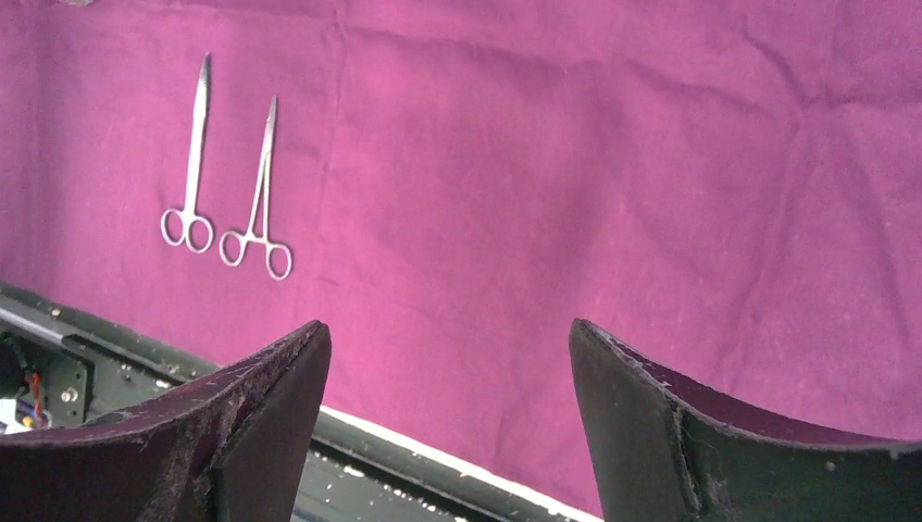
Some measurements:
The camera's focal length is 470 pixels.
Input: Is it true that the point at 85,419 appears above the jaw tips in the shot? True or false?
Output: false
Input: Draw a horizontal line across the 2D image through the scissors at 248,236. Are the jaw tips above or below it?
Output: below
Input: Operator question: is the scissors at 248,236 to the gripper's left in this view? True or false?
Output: true
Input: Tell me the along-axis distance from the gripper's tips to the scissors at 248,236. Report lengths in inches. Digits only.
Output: 7.2
